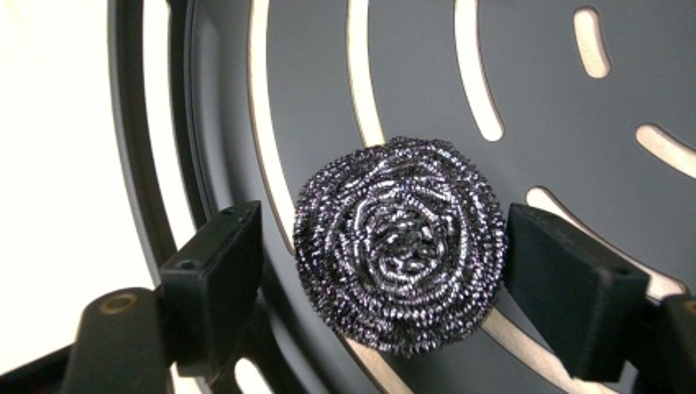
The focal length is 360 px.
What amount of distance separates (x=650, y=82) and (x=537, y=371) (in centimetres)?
10.4

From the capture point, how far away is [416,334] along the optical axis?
77 mm

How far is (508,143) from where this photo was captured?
0.411ft

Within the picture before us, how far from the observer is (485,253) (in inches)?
2.89

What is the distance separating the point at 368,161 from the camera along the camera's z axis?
8.0cm

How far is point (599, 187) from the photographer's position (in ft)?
0.392

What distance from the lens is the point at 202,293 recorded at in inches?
2.58

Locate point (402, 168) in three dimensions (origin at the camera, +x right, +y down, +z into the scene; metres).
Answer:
(0.012, -0.006, 0.077)

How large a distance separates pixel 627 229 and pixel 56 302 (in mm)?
221

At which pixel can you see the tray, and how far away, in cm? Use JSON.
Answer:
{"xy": [526, 74], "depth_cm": 12.6}

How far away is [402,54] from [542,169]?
2.55 inches

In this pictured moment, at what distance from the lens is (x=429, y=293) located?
76 mm

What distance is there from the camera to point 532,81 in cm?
12.5

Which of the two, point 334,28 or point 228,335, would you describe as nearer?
point 228,335

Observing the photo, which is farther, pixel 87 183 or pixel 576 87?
pixel 87 183

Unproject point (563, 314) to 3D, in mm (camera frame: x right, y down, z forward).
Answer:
(44, 24, 71)

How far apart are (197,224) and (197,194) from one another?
1.2 centimetres

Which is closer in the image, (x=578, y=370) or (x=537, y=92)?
(x=578, y=370)
